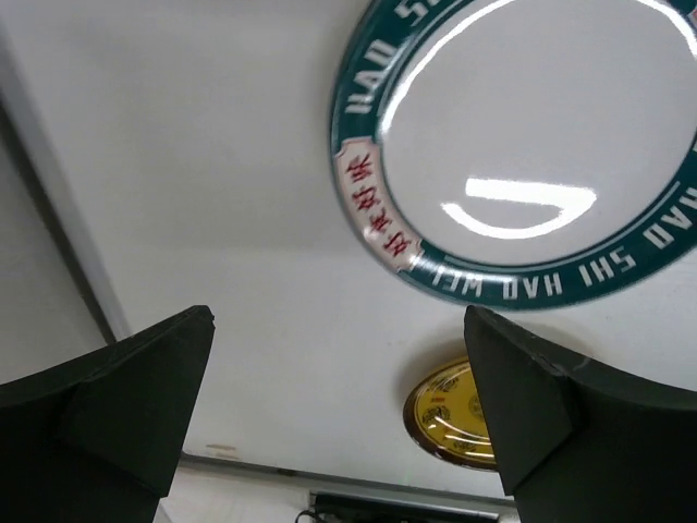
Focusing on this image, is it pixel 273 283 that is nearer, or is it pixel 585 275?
pixel 585 275

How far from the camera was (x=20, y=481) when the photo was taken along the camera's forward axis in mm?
66

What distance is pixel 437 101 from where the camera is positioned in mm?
191

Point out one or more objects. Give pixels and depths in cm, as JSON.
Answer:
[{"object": "teal-rimmed plate", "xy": [479, 158], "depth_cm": 20.5}]

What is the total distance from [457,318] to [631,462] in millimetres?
216

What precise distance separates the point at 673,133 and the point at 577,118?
42mm

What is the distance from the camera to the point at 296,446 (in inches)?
15.96

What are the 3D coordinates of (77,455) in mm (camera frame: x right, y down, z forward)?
(-51, 35, 79)

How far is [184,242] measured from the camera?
0.870 ft

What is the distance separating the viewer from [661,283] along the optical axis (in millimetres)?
238

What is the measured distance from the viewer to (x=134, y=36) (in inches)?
7.56

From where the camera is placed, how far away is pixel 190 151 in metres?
0.225

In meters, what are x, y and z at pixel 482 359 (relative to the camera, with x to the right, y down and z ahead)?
(0.040, 0.028, 0.130)

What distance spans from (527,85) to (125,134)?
20.0cm

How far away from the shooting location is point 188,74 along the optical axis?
20.0cm

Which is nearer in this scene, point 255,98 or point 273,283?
point 255,98

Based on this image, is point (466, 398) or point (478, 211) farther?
point (466, 398)

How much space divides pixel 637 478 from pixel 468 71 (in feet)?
0.546
